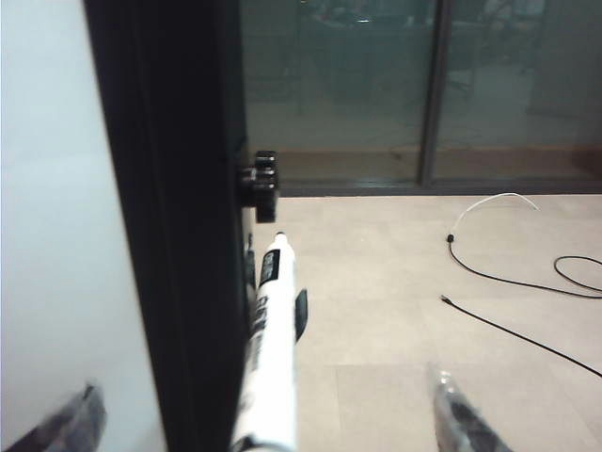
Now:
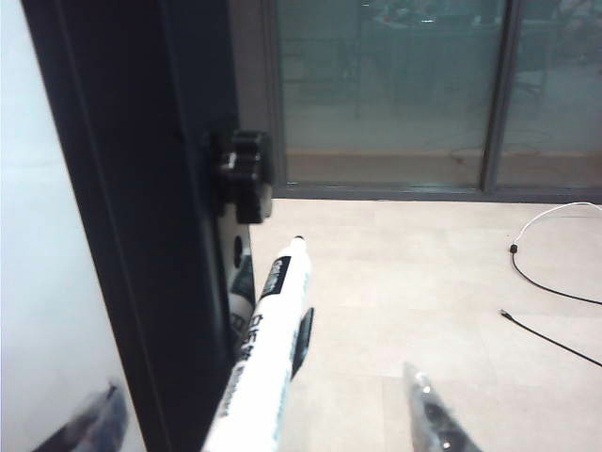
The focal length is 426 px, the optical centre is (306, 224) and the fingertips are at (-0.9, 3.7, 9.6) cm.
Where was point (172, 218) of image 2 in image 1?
[211, 220]
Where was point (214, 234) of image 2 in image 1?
[240, 232]
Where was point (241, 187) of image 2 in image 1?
[263, 195]
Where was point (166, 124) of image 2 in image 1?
[213, 150]
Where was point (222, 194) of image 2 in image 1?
[244, 200]
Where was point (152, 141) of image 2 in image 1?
[201, 162]
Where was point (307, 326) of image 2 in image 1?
[302, 303]
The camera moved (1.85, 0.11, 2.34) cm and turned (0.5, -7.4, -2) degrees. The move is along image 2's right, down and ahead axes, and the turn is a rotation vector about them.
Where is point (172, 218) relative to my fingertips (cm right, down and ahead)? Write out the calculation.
In image 1: (211, 220)
Lens distortion: small
With the camera's turn undone = (211, 220) rotated by (-0.5, 7.4, 2) degrees = (268, 221)
Parallax in x = 268 - 172 = 96 px
Pixels from centre = 268 - 306 = -38 px
Depth = (focal length × move right - pixels from centre × move ahead) / parallax = (426 × 1.85 - (-38) × 2.34) / 96 = (788.1 - (-88.92)) / 96 = 877.02 / 96 = 9.1 cm
Right of the camera = (x - centre x) × depth / focal length = (172 - 306) × 9.1 / 426 = -2.9 cm
Down from the camera = (y - centre y) × depth / focal length = (218 - 224) × 9.1 / 426 = -0.1 cm
From the fingertips = (right, down, depth) - fingertips = (-2.9, -0.1, 9.1) - (-0.9, 3.7, 9.6) = (-2.0, -3.8, -0.5) cm
Would closing now pinch that exact spot? no
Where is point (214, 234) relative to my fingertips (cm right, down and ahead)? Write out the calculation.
In image 1: (240, 232)
Lens distortion: small
With the camera's turn undone = (240, 232) rotated by (-0.5, 7.4, 2) degrees = (295, 234)
Parallax in x = 295 - 214 = 81 px
Pixels from centre = 295 - 306 = -11 px
Depth = (focal length × move right - pixels from centre × move ahead) / parallax = (426 × 1.85 - (-11) × 2.34) / 81 = (788.1 - (-25.74)) / 81 = 813.84 / 81 = 10.0 cm
Right of the camera = (x - centre x) × depth / focal length = (214 - 306) × 10.0 / 426 = -2.2 cm
Down from the camera = (y - centre y) × depth / focal length = (234 - 224) × 10.0 / 426 = 0.2 cm
From the fingertips = (right, down, depth) - fingertips = (-2.2, 0.2, 10.0) - (-0.9, 3.7, 9.6) = (-1.3, -3.5, 0.4) cm
Would closing now pinch that exact spot? no
